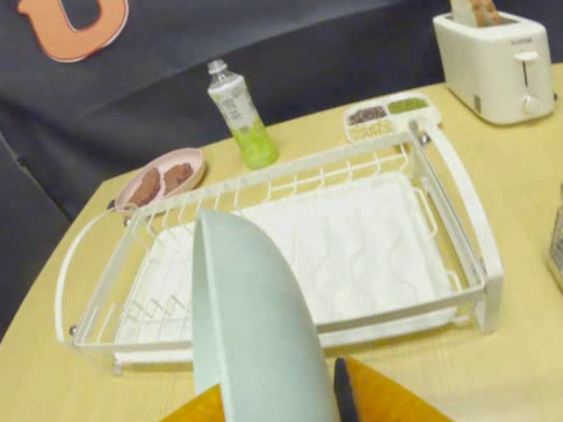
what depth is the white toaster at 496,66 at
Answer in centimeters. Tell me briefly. Close to 41.0 cm.
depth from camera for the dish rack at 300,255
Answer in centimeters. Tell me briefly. Around 40.5 cm.
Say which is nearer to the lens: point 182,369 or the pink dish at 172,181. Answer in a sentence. The closer one is point 182,369.
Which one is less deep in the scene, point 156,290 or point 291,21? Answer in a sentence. Point 156,290 is nearer the lens.
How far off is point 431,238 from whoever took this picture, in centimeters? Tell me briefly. Roughly 35.8 cm.
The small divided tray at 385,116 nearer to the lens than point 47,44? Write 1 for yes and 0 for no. 1
